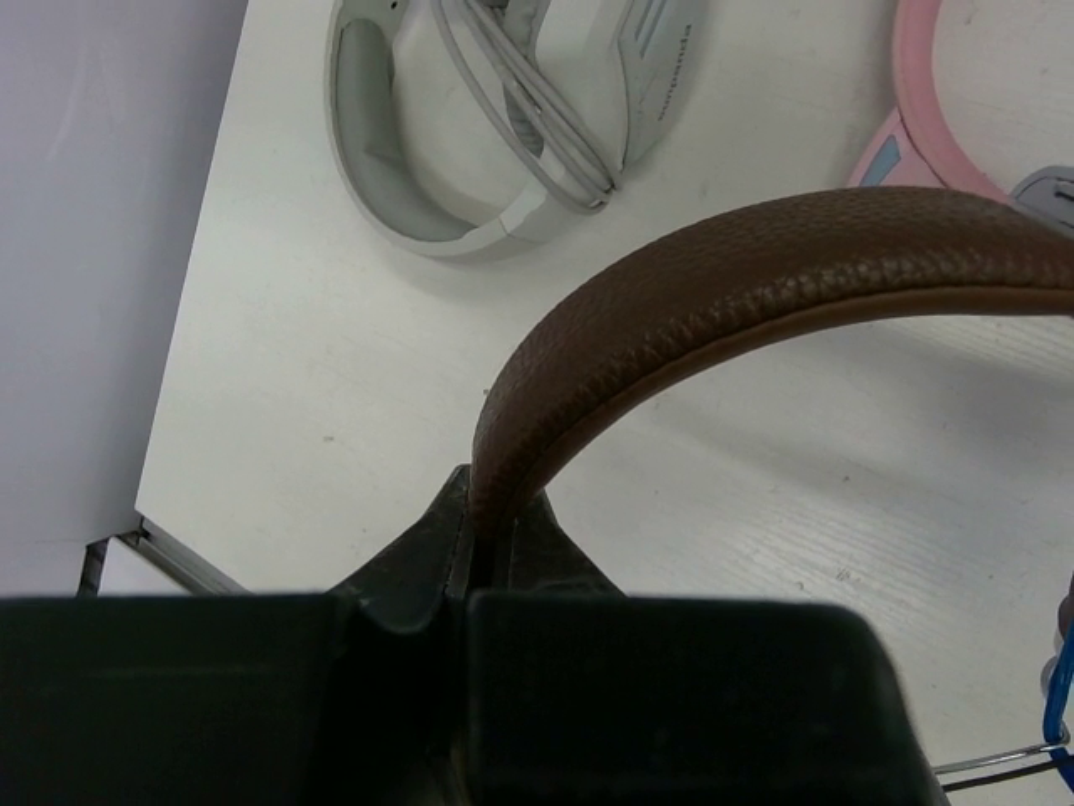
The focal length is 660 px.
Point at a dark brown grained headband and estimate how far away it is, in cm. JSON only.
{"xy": [750, 277], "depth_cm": 8.1}
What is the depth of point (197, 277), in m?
0.459
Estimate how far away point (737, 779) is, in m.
0.029
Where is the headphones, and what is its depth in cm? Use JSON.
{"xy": [609, 59], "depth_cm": 24.5}
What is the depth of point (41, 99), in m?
0.368
